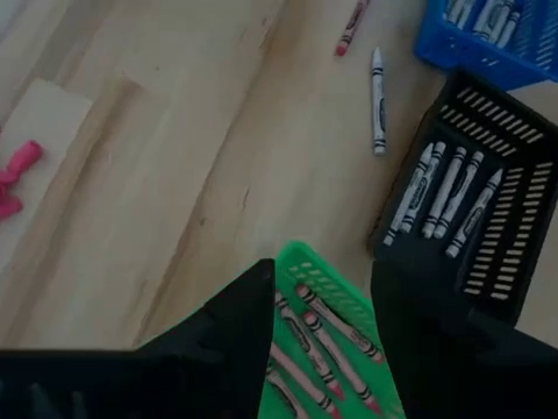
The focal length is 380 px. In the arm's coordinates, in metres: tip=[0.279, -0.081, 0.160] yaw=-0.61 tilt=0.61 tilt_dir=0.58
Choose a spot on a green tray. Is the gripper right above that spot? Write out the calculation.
Green tray: at (303, 268)
Spot straight below the gripper: (248, 286)
Error right in the picture ≈ 0.030 m
Error up in the picture ≈ 0.011 m
Picture right, in the arm's axes = (cos(yaw), sin(yaw)) = (cos(-0.61), sin(-0.61)) = (0.820, -0.573)
Picture up, in the arm's axes = (-sin(yaw), cos(yaw)) = (0.573, 0.820)
Move = error right × picture right + error up × picture up = 0.030 × (0.820, -0.573) + 0.011 × (0.573, 0.820) = (0.031, -0.008) m
Goal = tip + move = (0.279, -0.081) + (0.031, -0.008) = (0.310, -0.089) m
Length of the move = √(0.031² + (-0.008)²) = 0.032 m
Lined up (within 0.02 m)? 0.032 ≥ 0.02, so no
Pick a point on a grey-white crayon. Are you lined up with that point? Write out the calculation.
Grey-white crayon: at (469, 225)
Spot straight below the gripper: (248, 286)
Error right in the picture ≈ 0.172 m
Error up in the picture ≈ 0.048 m
Picture right, in the arm's axes = (cos(yaw), sin(yaw)) = (cos(-0.61), sin(-0.61)) = (0.820, -0.573)
Picture up, in the arm's axes = (-sin(yaw), cos(yaw)) = (0.573, 0.820)
Move = error right × picture right + error up × picture up = 0.172 × (0.820, -0.573) + 0.048 × (0.573, 0.820) = (0.169, -0.059) m
Goal = tip + move = (0.279, -0.081) + (0.169, -0.059) = (0.448, -0.140) m
Length of the move = √(0.169² + (-0.059)²) = 0.179 m
Lined up (within 0.02 m)? 0.179 ≥ 0.02, so no
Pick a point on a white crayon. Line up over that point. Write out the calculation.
White crayon: at (458, 193)
Spot straight below the gripper: (248, 286)
Error right in the picture ≈ 0.165 m
Error up in the picture ≈ 0.074 m
Picture right, in the arm's axes = (cos(yaw), sin(yaw)) = (cos(-0.61), sin(-0.61)) = (0.820, -0.573)
Picture up, in the arm's axes = (-sin(yaw), cos(yaw)) = (0.573, 0.820)
Move = error right × picture right + error up × picture up = 0.165 × (0.820, -0.573) + 0.074 × (0.573, 0.820) = (0.178, -0.034) m
Goal = tip + move = (0.279, -0.081) + (0.178, -0.034) = (0.457, -0.115) m
Length of the move = √(0.178² + (-0.034)²) = 0.181 m
Lined up to begin with (within 0.02 m)? 0.181 ≥ 0.02, so no
